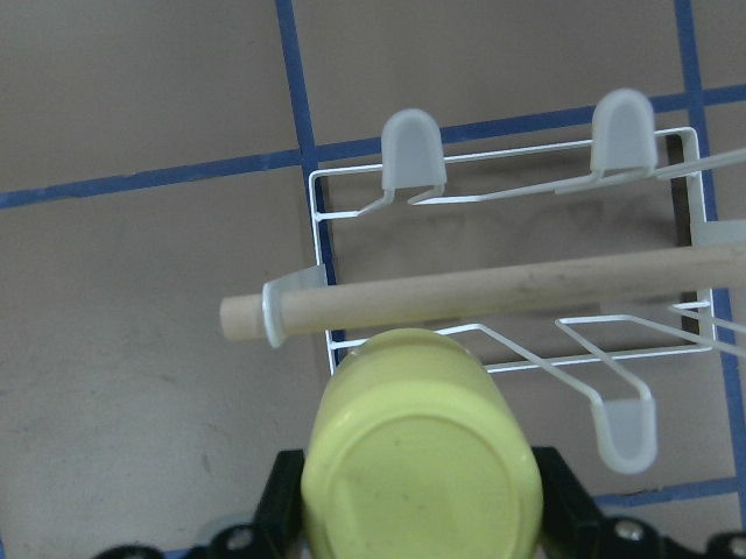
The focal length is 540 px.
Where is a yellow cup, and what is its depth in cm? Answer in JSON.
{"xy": [421, 468], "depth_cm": 13.1}
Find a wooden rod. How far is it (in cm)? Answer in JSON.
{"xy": [563, 284], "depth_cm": 15.4}
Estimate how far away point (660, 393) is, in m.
0.334
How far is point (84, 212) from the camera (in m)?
0.334
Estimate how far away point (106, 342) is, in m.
0.339
